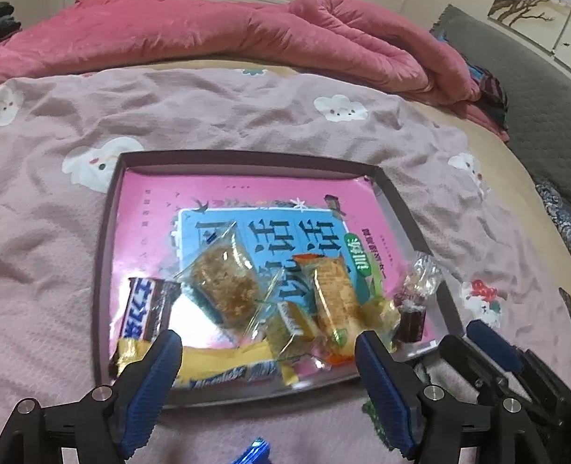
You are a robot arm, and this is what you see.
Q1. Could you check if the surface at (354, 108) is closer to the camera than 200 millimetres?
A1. no

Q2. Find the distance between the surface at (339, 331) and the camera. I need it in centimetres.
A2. I'd say 19.6 centimetres.

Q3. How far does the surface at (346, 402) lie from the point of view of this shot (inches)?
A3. Approximately 7.5 inches.

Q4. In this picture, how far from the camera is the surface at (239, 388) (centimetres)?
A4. Its depth is about 15.7 centimetres.

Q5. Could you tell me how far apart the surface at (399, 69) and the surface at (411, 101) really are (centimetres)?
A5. 12.8 centimetres or so.

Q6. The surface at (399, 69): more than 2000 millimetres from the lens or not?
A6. no

